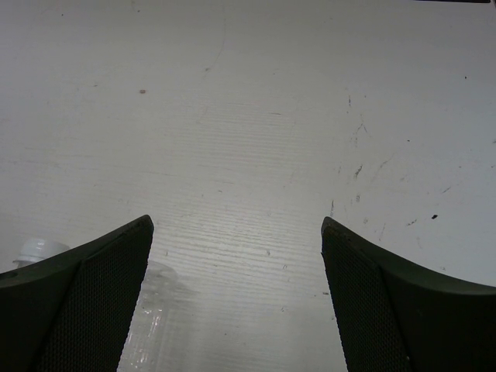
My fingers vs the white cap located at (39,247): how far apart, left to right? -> 137 millimeters left
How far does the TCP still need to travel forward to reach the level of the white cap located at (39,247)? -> roughly 18 millimeters
